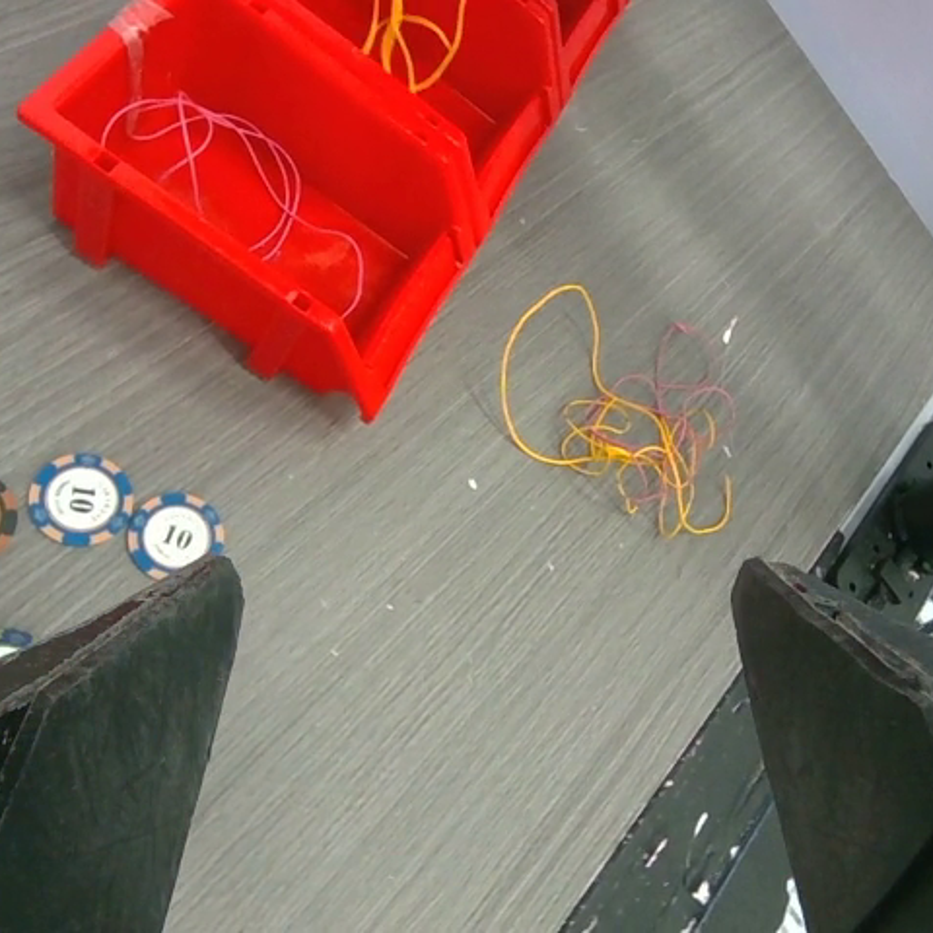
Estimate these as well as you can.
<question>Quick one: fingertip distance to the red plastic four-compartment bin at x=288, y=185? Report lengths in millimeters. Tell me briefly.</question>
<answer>Around 348 mm, I'd say.</answer>
